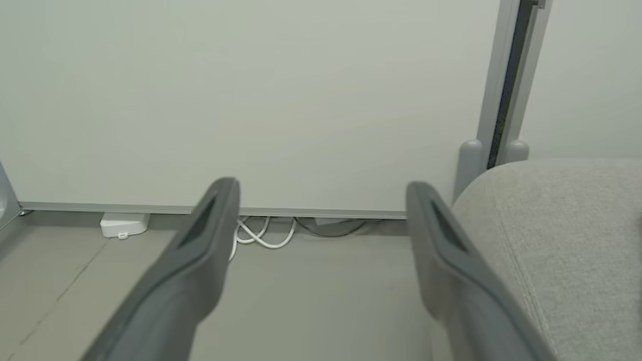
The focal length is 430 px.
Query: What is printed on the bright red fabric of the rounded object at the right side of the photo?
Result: The fabric of the rounded object at the right is light grey rather than red, and no print is visible on it.
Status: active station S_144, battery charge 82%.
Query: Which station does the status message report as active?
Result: The status message reports station S_144 as active.
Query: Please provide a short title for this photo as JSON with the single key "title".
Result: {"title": "Gripper Facing a Pale Panel in an Indoor Space"}
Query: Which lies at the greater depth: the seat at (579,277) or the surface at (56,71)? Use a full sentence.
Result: Of the seat at (579,277) and the surface at (56,71), the camera is farther from the surface at (56,71).
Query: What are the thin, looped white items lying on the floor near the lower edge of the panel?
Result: Cables
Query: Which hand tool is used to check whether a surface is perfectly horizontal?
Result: A spirit level
